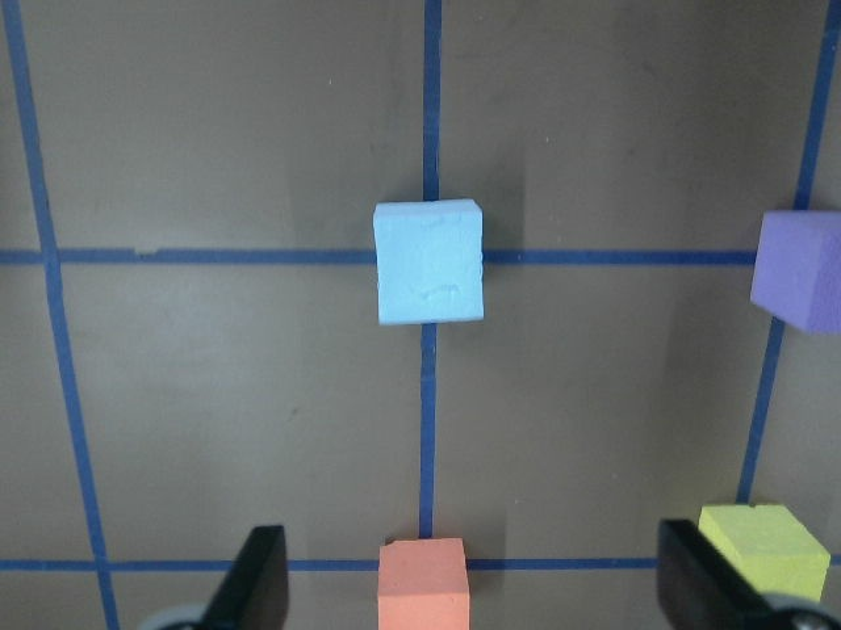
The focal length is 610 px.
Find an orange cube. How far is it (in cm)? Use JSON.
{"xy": [425, 593], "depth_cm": 40.7}
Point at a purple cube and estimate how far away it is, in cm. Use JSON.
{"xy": [798, 256], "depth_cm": 35.8}
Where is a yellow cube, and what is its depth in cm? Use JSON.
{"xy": [764, 541], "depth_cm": 41.7}
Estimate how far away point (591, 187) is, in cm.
38.5
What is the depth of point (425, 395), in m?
0.427
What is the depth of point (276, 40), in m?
0.356
